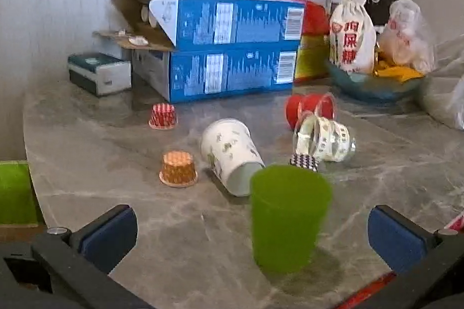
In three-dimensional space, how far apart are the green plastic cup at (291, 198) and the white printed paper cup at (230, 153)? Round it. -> 14 cm
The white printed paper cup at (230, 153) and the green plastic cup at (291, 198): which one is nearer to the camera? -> the green plastic cup
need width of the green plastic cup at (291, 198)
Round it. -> 6 cm
